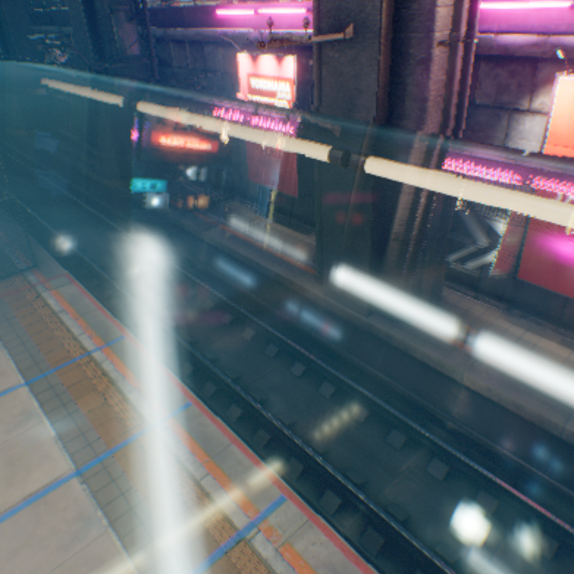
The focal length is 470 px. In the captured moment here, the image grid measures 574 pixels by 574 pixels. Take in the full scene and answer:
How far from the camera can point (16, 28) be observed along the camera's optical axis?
26.0 m

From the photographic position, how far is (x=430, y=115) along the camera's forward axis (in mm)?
9160

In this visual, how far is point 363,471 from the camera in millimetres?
9747

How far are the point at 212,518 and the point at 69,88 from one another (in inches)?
257

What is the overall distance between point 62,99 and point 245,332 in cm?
2539

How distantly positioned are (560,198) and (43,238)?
18561 mm

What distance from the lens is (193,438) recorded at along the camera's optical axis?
29.7 ft

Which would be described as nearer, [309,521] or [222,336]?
[309,521]

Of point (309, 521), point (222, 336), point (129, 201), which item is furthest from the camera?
point (129, 201)

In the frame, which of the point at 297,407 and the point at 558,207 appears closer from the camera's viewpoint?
the point at 558,207

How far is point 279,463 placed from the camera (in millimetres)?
9988

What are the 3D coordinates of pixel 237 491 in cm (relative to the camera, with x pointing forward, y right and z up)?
(812, -84, -335)

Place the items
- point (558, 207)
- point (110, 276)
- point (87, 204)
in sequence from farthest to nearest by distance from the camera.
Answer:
point (87, 204), point (110, 276), point (558, 207)

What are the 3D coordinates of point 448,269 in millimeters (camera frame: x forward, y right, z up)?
(12802, 4373, 530)

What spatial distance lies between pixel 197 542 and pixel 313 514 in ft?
5.95

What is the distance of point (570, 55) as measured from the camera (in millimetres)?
8494

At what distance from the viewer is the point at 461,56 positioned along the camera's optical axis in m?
8.79

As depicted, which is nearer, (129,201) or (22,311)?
(22,311)

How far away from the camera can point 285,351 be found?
507 inches

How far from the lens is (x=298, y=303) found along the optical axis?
13.7 m

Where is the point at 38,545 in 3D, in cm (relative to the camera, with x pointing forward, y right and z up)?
(744, -378, -388)

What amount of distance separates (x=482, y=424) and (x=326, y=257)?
203 inches

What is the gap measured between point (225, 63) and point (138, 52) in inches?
126
